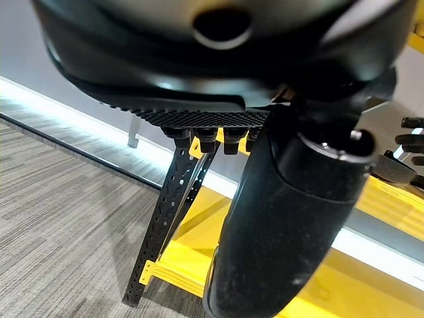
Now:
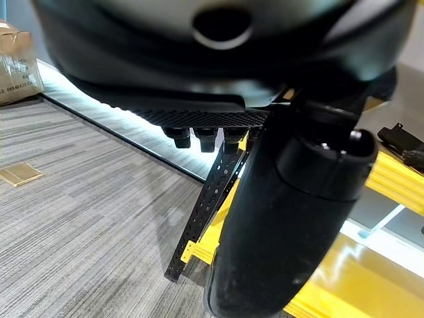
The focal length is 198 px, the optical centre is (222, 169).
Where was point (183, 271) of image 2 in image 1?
[145, 293]
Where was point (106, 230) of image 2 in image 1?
[49, 256]
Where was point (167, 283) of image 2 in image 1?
[126, 309]
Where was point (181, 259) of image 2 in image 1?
[140, 281]
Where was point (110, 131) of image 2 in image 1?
[56, 140]
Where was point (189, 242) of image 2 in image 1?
[148, 261]
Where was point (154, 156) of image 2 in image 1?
[109, 167]
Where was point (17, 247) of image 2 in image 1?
out of view
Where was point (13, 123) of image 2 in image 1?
out of view
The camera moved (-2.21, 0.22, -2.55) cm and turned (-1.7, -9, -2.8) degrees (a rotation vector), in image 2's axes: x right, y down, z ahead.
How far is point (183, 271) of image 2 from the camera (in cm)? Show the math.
Same point in image 1: (145, 293)
Lens distortion: small
With the camera's turn undone = (145, 293) rotated by (1.7, 9, 2.8) degrees = (175, 276)
Shift in x = 175 - 183 = -8 px, too small to triangulate
Estimated depth ~ 64.9 cm
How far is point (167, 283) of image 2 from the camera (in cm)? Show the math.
Same point in image 1: (126, 309)
Lens distortion: small
With the camera's turn undone = (126, 309) rotated by (1.7, 9, 2.8) degrees = (157, 288)
Shift in x = 157 - 167 = -10 px
Pixels from centre = 157 - 222 = -65 px
Depth = (focal length * move right - pixels from centre * move ahead) / shift = (198 * (-2.21) - (-65) * (-2.55)) / (-10) = (-437.58 - 165.75) / (-10) = -603.33 / (-10) = 60.3 cm
